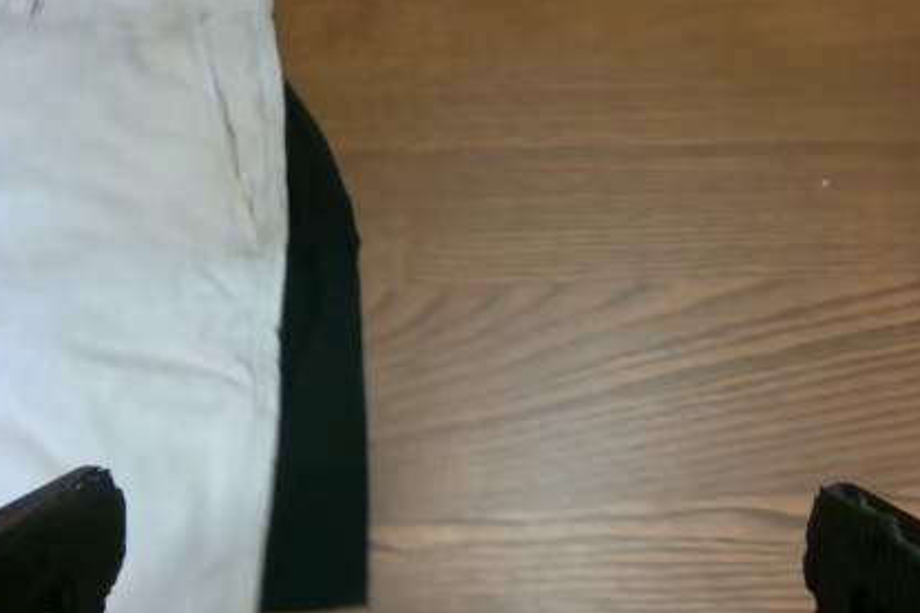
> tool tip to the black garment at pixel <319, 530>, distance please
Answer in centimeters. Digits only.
27.9
